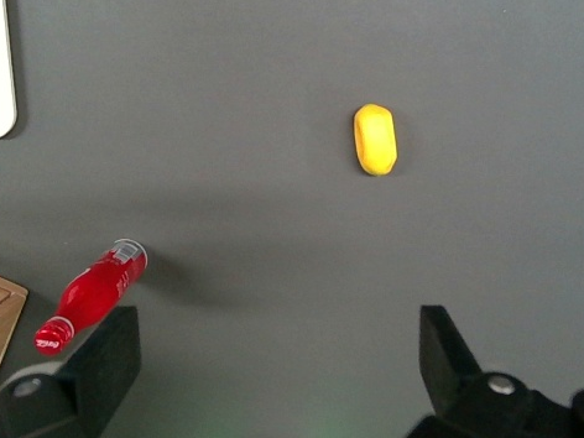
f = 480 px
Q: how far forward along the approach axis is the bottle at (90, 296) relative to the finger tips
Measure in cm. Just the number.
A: 31.9
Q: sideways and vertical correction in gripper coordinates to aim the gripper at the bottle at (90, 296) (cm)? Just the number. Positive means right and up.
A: [-21.2, -13.8]
